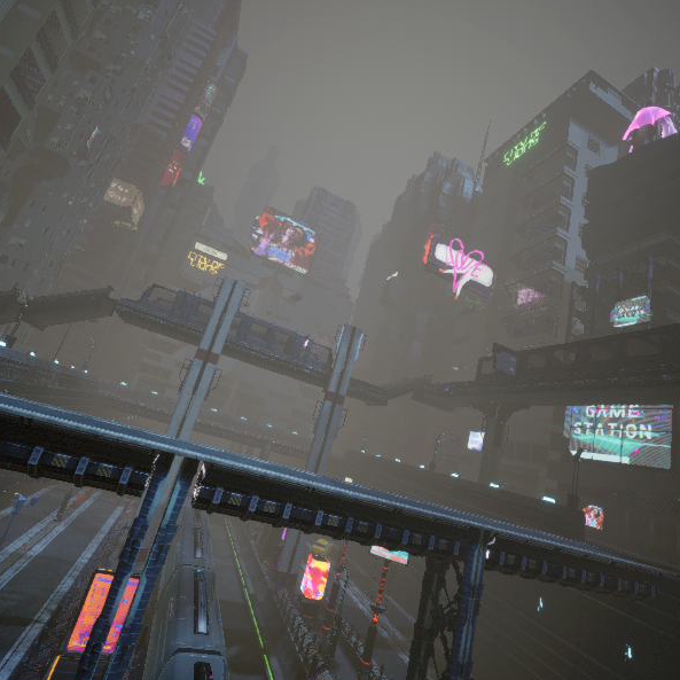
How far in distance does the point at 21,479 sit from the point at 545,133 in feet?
298

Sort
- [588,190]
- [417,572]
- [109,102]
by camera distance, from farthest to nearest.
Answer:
[109,102], [588,190], [417,572]

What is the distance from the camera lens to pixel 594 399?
31468 mm

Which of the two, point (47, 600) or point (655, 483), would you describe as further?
point (655, 483)

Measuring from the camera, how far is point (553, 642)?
24317 millimetres

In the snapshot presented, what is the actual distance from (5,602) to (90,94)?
212 ft

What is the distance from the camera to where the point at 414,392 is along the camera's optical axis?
50698 millimetres

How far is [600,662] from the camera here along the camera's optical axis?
2203 centimetres

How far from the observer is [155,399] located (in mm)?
70095

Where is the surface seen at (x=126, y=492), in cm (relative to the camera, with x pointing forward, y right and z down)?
(1270, -751, 538)

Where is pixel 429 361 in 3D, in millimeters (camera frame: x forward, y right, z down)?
(78759, 19026, 4729)

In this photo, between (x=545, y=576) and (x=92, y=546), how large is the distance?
35.1 metres

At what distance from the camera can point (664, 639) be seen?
64.5 ft

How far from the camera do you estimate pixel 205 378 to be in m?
35.5

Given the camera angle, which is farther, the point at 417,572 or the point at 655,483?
the point at 417,572

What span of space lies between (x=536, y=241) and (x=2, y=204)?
267ft

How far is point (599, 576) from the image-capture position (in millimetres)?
19088

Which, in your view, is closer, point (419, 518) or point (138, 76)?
point (419, 518)

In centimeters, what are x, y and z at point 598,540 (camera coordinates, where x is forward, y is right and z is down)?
(3328, 2312, 1805)

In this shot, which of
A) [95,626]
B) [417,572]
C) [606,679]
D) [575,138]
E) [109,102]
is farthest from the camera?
[575,138]

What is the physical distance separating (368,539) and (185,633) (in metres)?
11.1

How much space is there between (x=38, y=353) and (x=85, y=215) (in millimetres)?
31122

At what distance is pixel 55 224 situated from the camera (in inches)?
2071
